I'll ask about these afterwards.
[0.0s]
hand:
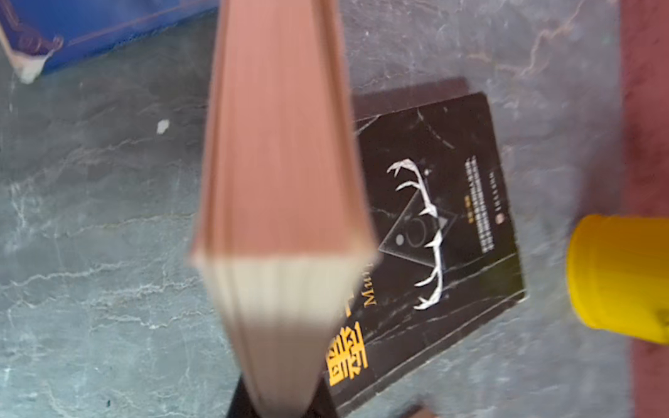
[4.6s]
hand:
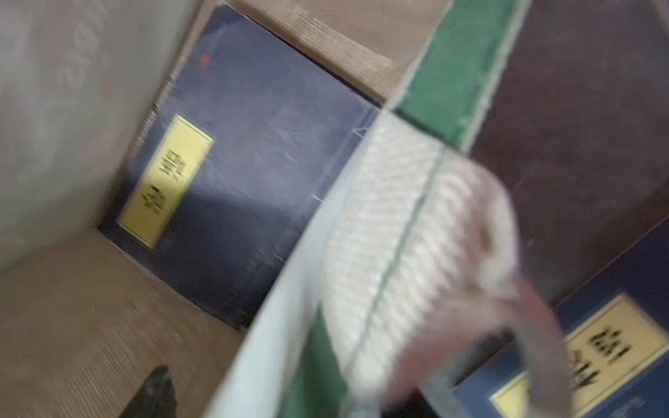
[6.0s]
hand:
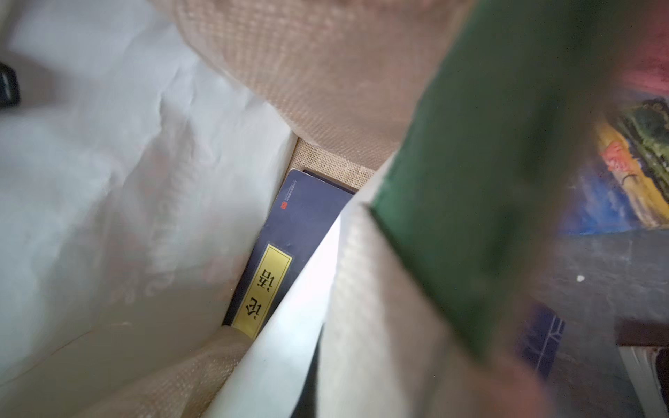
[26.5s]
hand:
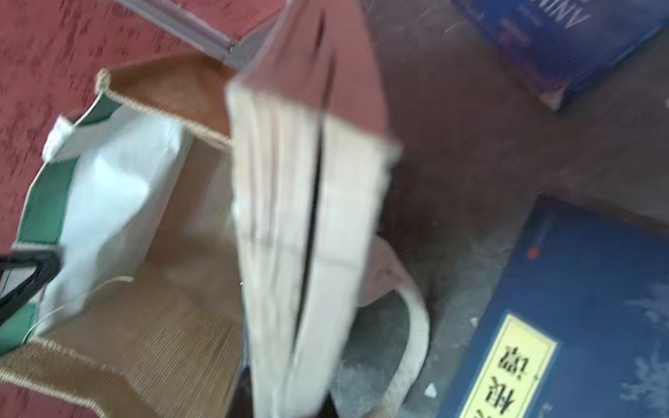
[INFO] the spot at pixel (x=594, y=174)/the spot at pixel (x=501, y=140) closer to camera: the spot at pixel (x=594, y=174)
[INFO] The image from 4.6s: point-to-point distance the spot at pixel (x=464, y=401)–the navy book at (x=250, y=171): 187 millimeters
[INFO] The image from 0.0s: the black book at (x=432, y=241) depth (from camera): 291 millimeters
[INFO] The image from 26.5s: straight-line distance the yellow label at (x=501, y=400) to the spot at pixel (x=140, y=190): 286 millimeters
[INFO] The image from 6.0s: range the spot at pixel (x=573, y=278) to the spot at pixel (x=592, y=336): 49 millimeters
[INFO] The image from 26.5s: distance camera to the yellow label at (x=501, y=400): 309 millimeters
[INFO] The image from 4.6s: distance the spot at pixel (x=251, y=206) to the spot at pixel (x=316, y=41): 109 millimeters
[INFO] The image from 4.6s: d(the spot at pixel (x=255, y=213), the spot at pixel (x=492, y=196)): 216 millimeters
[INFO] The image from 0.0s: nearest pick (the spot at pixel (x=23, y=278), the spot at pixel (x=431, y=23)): the spot at pixel (x=23, y=278)
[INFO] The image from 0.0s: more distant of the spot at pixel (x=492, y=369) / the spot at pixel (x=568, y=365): the spot at pixel (x=568, y=365)
